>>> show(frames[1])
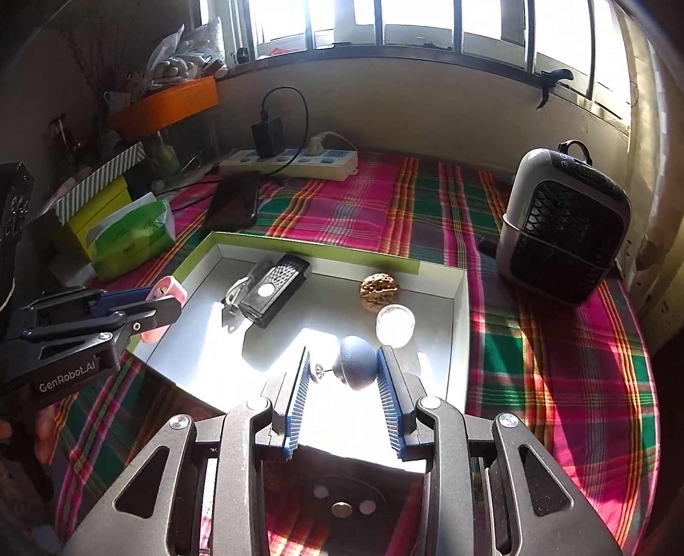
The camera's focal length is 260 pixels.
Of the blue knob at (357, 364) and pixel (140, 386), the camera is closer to the blue knob at (357, 364).
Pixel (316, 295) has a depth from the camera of 22.2 cm.
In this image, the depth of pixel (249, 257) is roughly 25.1 cm.
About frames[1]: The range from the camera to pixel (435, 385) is 16.2 cm.
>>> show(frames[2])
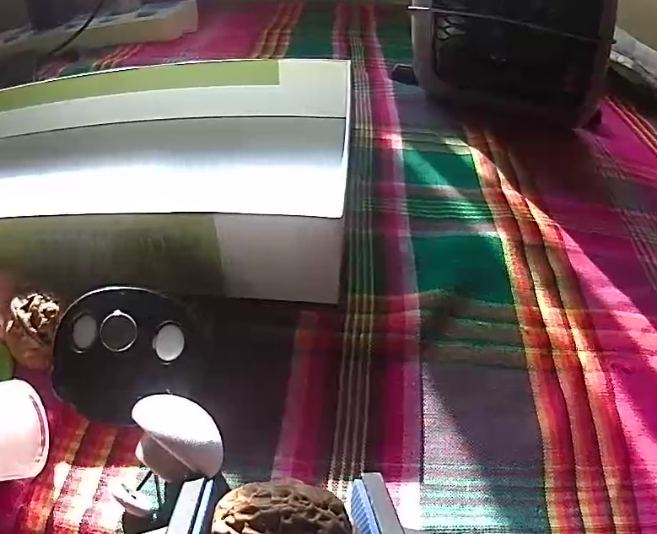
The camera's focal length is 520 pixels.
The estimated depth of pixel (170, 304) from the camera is 14.4 cm.
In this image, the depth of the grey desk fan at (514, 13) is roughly 25.3 cm.
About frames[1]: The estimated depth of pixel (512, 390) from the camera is 15.2 cm.
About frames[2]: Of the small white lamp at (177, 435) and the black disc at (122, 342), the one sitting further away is the black disc.
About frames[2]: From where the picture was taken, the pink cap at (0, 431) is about 10.8 cm away.
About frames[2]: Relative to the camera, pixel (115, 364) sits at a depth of 13.6 cm.
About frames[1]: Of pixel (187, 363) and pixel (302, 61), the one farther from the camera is pixel (302, 61).
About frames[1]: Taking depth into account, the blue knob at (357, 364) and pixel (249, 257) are 18.6 cm apart.
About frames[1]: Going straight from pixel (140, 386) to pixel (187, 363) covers 5.6 cm.
